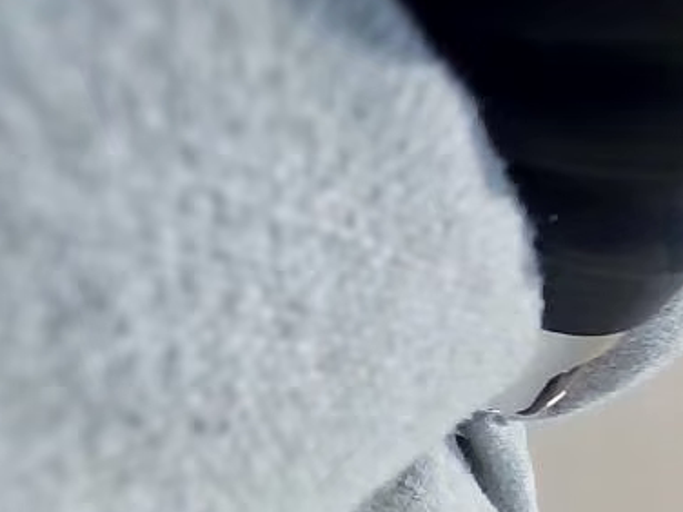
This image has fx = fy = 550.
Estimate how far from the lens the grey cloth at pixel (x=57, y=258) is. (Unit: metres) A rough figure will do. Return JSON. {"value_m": 0.05}
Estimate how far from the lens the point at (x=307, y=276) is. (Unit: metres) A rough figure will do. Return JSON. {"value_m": 0.06}
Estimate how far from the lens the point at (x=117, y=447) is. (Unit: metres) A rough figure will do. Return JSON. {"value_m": 0.05}
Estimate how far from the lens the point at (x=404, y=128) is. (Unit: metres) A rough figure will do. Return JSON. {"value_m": 0.07}
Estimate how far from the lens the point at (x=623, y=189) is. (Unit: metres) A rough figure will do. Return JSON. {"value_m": 0.07}
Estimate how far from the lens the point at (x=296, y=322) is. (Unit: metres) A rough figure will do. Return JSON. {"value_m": 0.07}
